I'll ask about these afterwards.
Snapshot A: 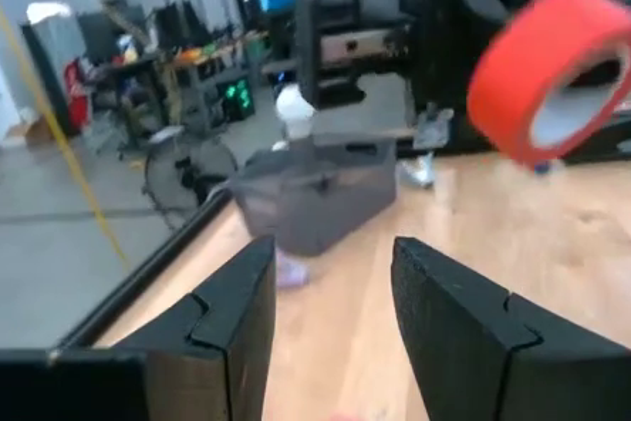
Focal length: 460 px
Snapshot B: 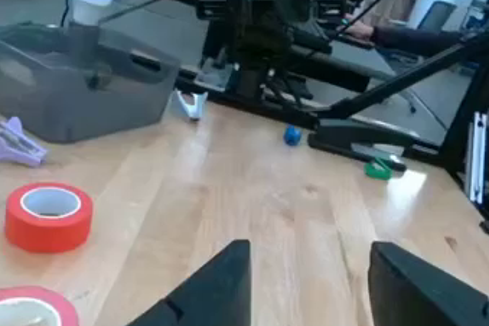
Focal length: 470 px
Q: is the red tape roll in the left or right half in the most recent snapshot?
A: left
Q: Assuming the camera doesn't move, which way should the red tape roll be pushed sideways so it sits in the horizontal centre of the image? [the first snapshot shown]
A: left
